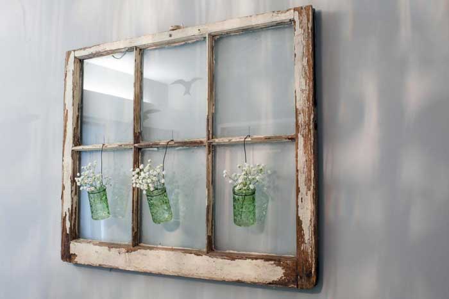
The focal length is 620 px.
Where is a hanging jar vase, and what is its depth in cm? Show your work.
Location: (245, 191)
Edge pixels: (242, 226), (249, 134)
Size in pixels = sqrt((249 - 242)^2 + (226 - 134)^2) = 92 px
True size ≈ 22.0 cm
Depth = focal length * true size / size in pixels = 620 * 22.0 / 92 = 148.3 cm
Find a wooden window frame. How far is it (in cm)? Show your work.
Location: (207, 257)
Edge pixels: (138, 271), (288, 9)
Size in pixels = sqrt((288 - 138)^2 + (271 - 9)^2) = 302 px
True size ≈ 74.2 cm
Depth = focal length * true size / size in pixels = 620 * 74.2 / 302 = 152.3 cm
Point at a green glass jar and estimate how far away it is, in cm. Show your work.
Location: (244, 207)
Edge pixels: (243, 190), (245, 226)
Size in pixels = sqrt((245 - 243)^2 + (226 - 190)^2) = 36 px
True size ≈ 8.6 cm
Depth = focal length * true size / size in pixels = 620 * 8.6 / 36 = 148.1 cm
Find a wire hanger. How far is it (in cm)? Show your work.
Location: (165, 152)
Edge pixels: (162, 177), (172, 130)
Size in pixels = sqrt((172 - 162)^2 + (177 - 130)^2) = 48 px
True size ≈ 12.6 cm
Depth = focal length * true size / size in pixels = 620 * 12.6 / 48 = 162.8 cm
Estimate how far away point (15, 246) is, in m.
1.879
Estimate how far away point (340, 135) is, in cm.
142.5
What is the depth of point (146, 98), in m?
1.670
